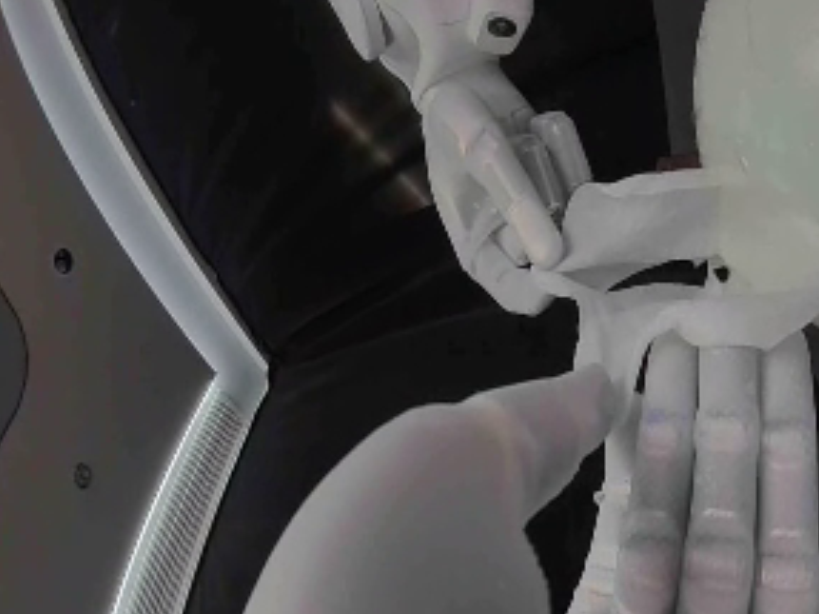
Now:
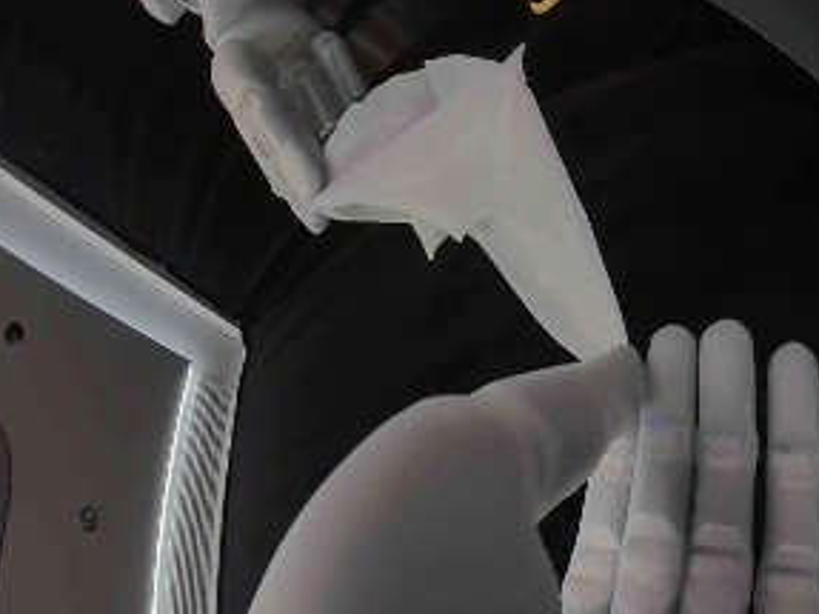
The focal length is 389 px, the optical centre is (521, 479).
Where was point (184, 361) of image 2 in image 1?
[209, 371]
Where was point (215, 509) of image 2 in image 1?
[203, 523]
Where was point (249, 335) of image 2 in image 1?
[275, 373]
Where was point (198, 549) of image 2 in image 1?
[177, 554]
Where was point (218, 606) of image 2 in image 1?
out of view
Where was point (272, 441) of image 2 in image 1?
[277, 487]
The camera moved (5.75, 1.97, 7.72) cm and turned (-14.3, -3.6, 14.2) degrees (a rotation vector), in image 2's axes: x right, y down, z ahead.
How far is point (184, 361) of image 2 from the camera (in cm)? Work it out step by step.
In image 1: (209, 371)
Lens distortion: too large to triangulate
Depth ≈ 108.9 cm
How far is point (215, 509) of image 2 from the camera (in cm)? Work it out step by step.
In image 1: (203, 523)
Lens distortion: too large to triangulate
Depth ≈ 114.1 cm
